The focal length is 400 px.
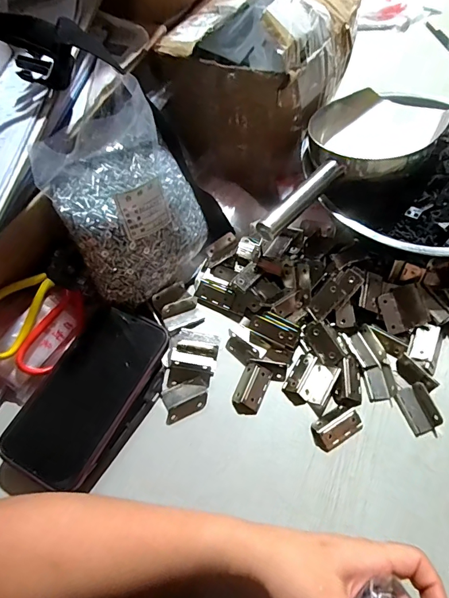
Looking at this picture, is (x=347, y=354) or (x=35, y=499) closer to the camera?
(x=35, y=499)

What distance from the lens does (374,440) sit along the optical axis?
14.20 inches

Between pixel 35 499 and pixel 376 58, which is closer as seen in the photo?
pixel 35 499

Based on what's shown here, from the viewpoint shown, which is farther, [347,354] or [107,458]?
[347,354]

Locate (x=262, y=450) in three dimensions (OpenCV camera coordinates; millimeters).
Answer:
(34, 135, 357)

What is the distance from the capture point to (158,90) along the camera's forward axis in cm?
41.7

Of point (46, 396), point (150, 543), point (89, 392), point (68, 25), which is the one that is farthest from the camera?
point (89, 392)

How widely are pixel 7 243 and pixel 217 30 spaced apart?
28.5 centimetres

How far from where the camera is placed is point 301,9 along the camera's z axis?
0.379 metres

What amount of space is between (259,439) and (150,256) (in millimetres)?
196

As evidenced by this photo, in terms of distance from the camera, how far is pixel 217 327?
0.420m

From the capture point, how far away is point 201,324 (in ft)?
1.379

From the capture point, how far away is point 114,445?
0.349m

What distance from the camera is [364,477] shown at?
1.134ft

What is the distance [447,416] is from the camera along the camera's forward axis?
368 millimetres

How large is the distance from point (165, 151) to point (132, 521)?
1.012 feet

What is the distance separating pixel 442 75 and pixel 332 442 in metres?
0.599

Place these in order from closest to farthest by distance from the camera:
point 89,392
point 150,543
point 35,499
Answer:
1. point 150,543
2. point 35,499
3. point 89,392

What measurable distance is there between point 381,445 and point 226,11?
0.447m

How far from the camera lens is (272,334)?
39.0 cm

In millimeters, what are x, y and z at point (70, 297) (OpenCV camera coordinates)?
(-152, -1, 396)

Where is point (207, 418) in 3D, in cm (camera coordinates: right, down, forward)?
(-1.6, 11.1, 37.2)

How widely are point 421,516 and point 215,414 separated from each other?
0.190m
